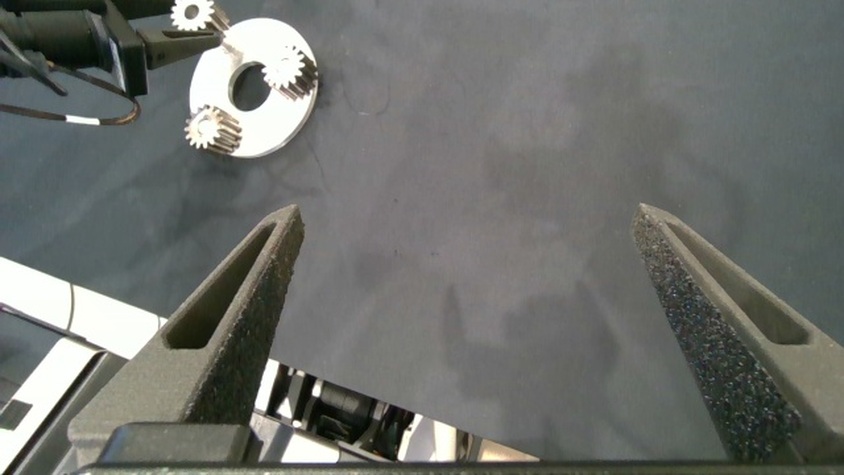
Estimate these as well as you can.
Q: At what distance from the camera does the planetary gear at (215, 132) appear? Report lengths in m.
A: approx. 0.393 m
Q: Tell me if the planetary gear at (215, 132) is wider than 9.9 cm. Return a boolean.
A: false
